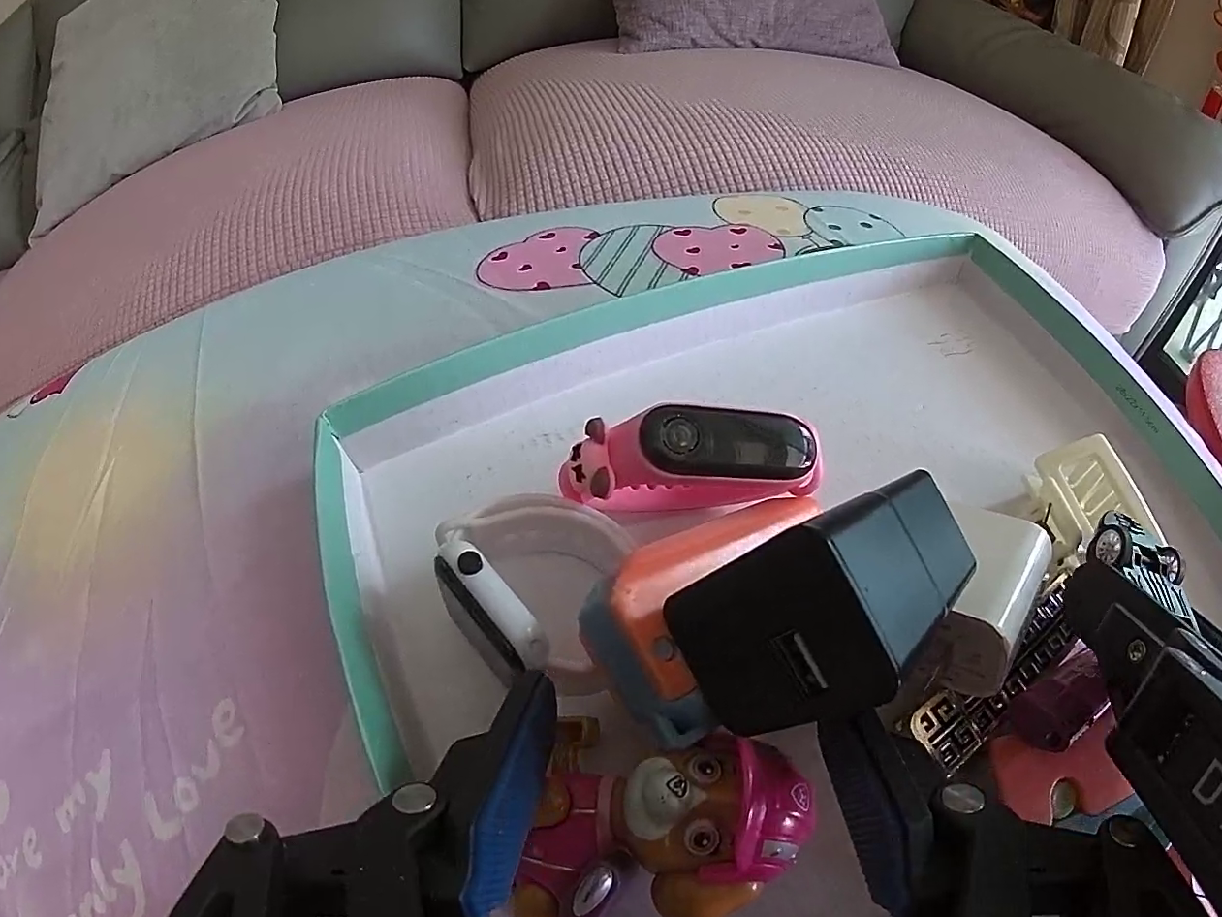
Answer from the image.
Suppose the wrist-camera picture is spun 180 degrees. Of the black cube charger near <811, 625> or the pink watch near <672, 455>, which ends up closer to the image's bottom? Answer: the pink watch
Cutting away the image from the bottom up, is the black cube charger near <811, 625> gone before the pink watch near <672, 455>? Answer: yes
